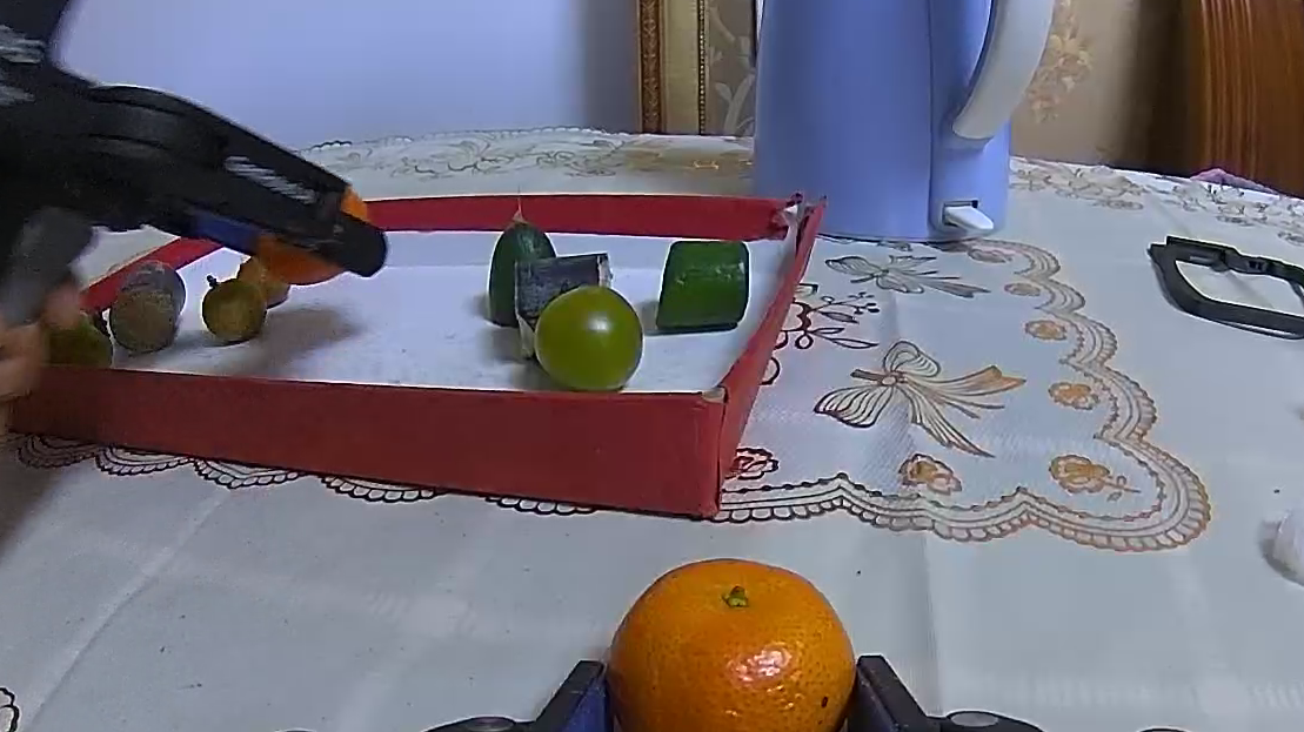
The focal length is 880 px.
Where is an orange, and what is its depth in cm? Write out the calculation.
Location: (728, 664)
Opposite edges: (615, 637), (844, 713)
Apparent size = sqrt((844 - 615)^2 + (713 - 637)^2) = 241 px
Actual size: about 3.7 cm
Distance = focal length * actual size / apparent size = 880 * 3.7 / 241 = 13.5 cm
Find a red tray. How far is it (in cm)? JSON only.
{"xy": [656, 451], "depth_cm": 21.8}
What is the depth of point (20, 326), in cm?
17.8
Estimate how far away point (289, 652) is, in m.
0.182
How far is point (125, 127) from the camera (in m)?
0.173
